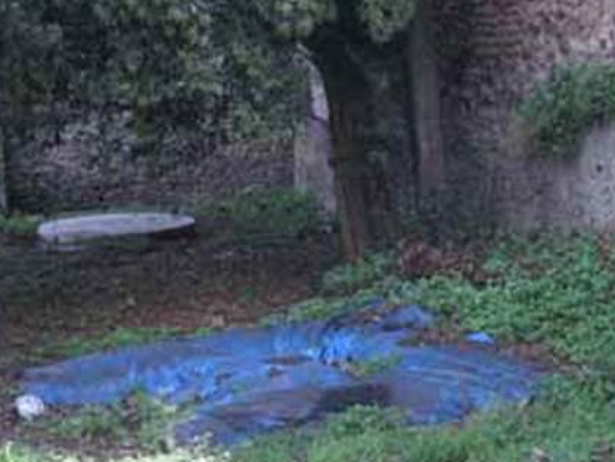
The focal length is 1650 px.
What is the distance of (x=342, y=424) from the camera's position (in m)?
9.45

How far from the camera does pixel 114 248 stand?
16939 millimetres

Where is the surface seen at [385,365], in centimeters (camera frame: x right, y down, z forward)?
(51, 88, 1079)

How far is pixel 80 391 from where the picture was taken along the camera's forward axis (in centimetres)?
1090

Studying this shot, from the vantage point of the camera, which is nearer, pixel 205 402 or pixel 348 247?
pixel 205 402

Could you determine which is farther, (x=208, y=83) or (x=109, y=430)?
(x=208, y=83)

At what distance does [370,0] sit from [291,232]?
5018mm

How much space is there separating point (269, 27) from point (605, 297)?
3.26 metres

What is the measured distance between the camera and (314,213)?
18.3 meters

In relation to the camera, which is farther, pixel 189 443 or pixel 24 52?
pixel 24 52

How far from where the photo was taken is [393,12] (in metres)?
13.0

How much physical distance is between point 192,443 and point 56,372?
7.31 feet

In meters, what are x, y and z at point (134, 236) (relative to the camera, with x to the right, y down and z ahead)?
(-1.76, 0.07, 17.12)

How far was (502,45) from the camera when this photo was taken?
1467cm

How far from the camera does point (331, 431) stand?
9.31 m

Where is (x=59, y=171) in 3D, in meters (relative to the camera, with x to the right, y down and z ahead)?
(-2.98, -0.70, 20.37)

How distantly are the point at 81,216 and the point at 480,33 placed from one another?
5658 millimetres

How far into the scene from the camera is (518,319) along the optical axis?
11622 mm

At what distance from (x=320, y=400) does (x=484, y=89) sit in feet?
18.3

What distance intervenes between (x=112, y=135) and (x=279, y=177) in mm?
2095

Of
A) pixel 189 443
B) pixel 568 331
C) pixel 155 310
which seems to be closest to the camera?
pixel 189 443

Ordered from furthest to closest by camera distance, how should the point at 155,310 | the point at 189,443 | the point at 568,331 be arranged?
the point at 155,310, the point at 568,331, the point at 189,443

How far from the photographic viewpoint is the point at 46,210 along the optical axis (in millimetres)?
20151
